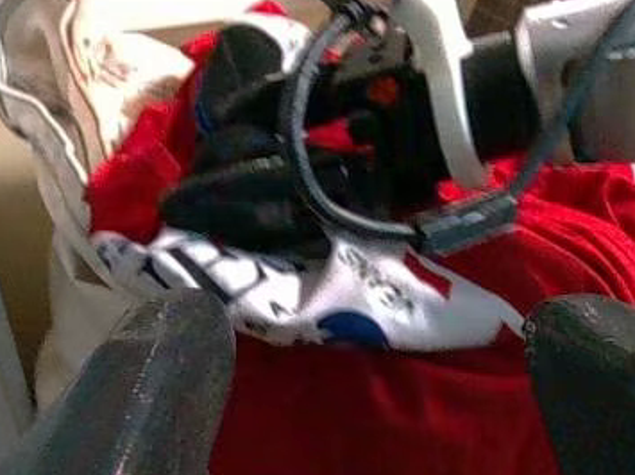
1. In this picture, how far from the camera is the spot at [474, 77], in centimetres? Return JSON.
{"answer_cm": 26.0}
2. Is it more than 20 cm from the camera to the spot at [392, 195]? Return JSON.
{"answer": true}
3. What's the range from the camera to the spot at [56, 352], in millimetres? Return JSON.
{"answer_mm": 389}
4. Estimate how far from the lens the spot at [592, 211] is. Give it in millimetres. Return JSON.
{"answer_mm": 344}
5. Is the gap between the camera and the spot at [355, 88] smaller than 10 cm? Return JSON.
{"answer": false}
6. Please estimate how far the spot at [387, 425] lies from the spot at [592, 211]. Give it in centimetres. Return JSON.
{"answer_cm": 15.2}
